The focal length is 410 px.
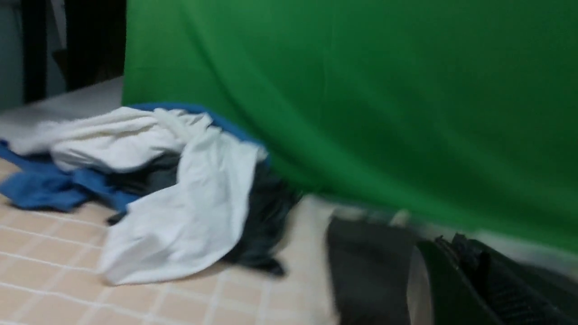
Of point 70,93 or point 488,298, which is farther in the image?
point 70,93

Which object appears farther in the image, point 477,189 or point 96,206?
point 477,189

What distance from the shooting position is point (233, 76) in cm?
63.0

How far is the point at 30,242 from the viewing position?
41.1 cm

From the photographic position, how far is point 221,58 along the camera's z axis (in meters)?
0.625

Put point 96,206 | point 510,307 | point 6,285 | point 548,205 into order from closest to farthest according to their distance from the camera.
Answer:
point 510,307 → point 6,285 → point 96,206 → point 548,205

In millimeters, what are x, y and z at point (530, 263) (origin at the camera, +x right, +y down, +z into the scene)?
(356, 143, 607)

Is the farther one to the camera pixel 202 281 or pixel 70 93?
pixel 70 93

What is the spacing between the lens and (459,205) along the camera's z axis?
680 millimetres

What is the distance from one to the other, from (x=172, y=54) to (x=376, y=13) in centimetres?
31.8

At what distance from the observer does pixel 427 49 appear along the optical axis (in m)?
0.576

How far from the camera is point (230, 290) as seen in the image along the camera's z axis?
0.412 meters

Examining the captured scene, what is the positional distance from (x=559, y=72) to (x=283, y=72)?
15.25 inches

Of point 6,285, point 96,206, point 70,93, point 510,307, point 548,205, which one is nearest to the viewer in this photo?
point 510,307

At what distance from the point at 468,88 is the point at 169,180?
43.9 cm

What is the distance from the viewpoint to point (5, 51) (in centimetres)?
144.3

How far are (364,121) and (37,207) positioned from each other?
0.452 meters

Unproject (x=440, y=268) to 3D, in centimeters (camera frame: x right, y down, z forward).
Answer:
(3.6, 2.4, 9.8)

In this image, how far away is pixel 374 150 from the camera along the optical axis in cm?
65.2

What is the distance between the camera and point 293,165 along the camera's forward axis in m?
0.672

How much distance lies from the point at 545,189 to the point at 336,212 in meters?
0.331

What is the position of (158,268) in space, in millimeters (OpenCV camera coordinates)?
(-130, 100, 403)

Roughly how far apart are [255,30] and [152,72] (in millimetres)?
189
